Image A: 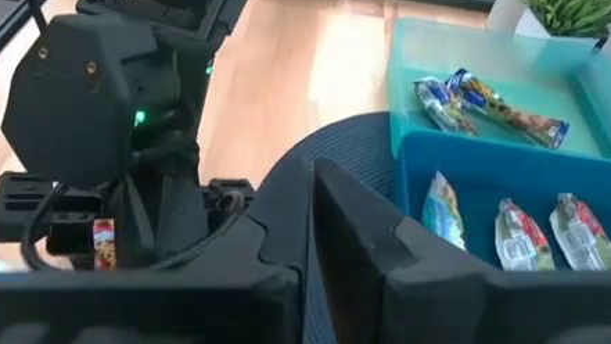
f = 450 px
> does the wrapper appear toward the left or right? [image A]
right
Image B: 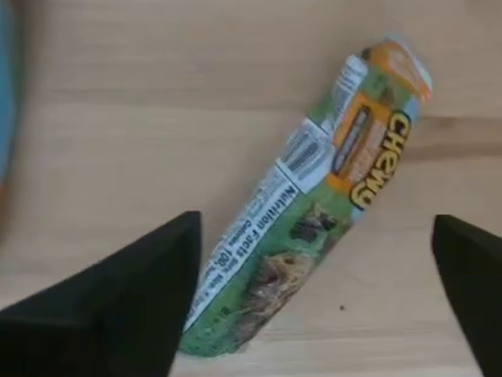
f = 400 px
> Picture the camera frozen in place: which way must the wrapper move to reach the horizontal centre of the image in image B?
left
